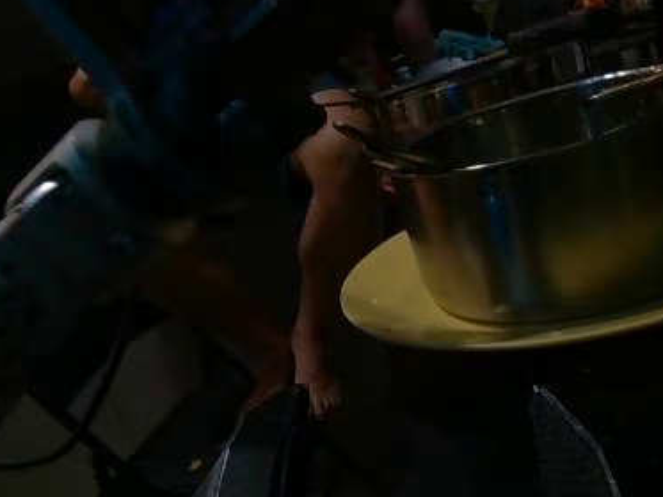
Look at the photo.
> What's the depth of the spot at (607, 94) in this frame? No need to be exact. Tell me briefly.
About 13 inches.
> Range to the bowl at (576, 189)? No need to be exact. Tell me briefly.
Maybe 9 inches.
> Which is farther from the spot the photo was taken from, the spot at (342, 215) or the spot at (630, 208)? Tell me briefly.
That's the spot at (342, 215).
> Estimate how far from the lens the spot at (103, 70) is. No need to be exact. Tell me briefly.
Somewhere near 10 inches.
